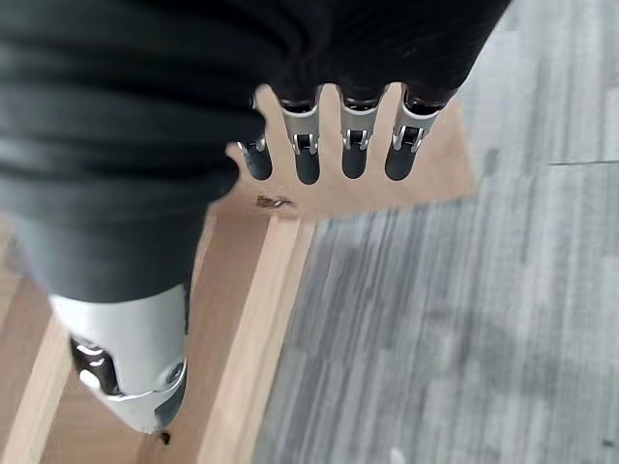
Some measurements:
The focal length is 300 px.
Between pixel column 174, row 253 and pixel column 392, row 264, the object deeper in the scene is pixel column 392, row 264.
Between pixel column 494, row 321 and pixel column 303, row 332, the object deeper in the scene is pixel column 303, row 332.
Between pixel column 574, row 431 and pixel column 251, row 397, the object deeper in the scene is pixel column 251, row 397.
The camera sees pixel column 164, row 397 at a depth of 0.079 m.
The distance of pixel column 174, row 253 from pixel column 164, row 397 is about 0.043 m.
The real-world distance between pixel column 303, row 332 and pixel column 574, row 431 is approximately 0.516 m.
